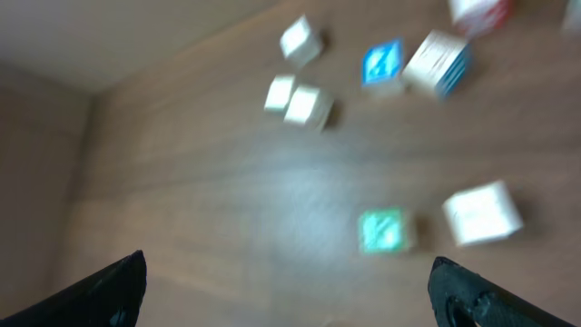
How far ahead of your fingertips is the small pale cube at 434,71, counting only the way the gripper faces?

It's 6.3in.

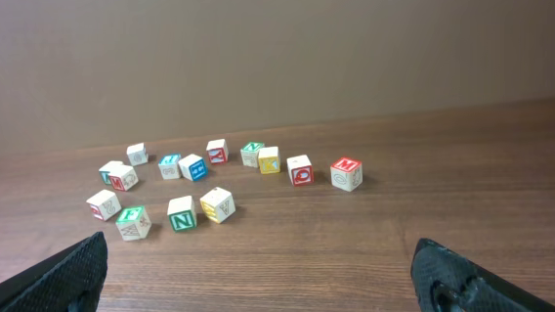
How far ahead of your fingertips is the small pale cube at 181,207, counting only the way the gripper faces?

It's 9.7in.

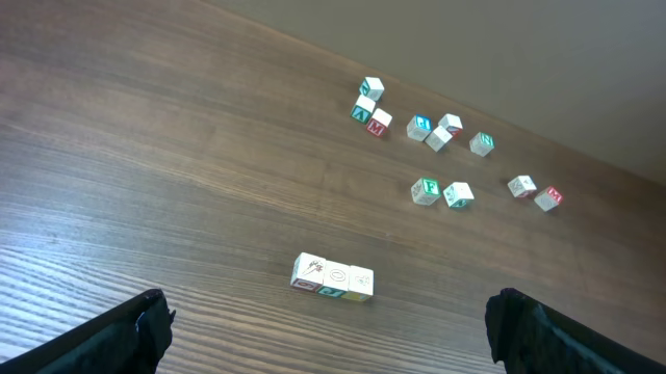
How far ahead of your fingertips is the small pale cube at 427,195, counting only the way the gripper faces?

It's 14.7in.

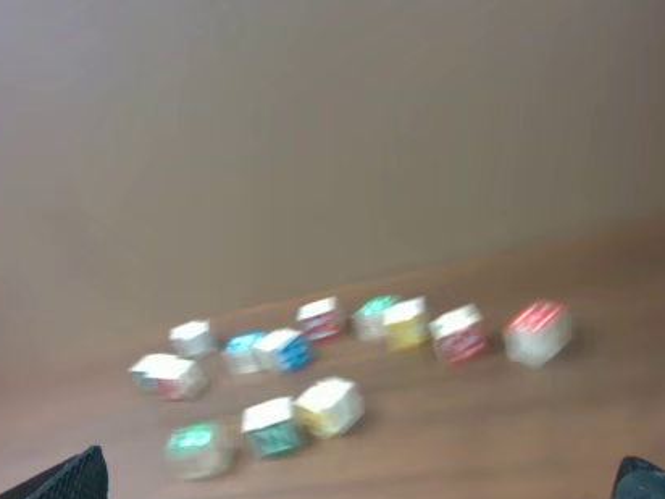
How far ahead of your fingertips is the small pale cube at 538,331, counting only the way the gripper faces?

It's 10.7in.

